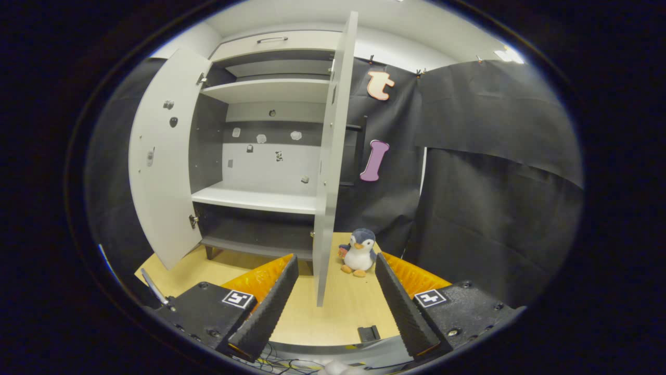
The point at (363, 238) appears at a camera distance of 56.5 centimeters.
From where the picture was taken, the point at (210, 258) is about 52.8 centimeters away.
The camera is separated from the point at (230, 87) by 36.4 centimeters.
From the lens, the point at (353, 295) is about 48.9 centimeters away.
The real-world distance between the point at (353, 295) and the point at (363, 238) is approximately 24.8 centimeters.
